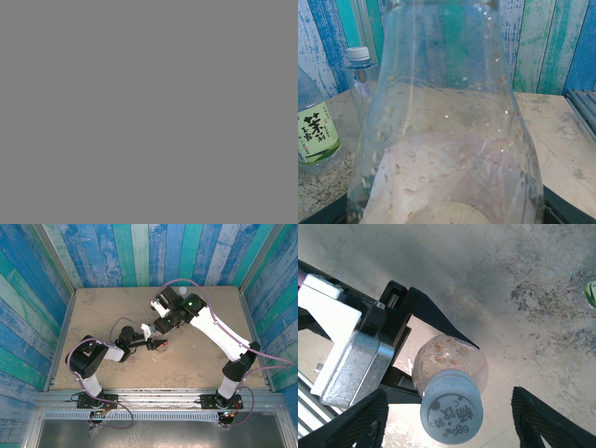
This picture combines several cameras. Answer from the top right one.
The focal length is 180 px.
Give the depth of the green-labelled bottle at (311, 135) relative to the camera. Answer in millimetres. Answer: 264 millimetres
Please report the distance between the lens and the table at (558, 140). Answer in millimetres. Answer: 364 millimetres
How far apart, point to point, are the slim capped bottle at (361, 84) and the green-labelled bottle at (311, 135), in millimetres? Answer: 106 millimetres
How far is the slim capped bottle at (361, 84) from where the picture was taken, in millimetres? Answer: 303 millimetres
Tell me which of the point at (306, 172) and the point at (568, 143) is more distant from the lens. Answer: the point at (568, 143)
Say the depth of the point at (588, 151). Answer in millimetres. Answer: 333 millimetres
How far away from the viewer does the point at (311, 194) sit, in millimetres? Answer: 266 millimetres
